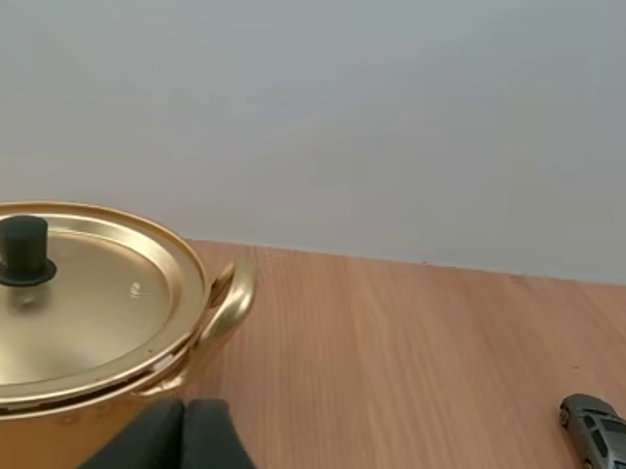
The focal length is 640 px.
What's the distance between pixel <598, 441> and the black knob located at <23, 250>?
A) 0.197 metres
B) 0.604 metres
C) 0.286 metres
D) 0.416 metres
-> C
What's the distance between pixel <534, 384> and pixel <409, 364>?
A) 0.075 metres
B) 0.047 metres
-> A
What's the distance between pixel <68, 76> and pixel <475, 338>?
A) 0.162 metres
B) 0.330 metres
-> B
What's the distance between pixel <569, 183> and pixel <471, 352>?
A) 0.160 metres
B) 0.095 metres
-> A
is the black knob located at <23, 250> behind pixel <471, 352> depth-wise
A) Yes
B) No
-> B
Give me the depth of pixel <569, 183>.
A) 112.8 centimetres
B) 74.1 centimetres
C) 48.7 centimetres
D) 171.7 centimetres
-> C
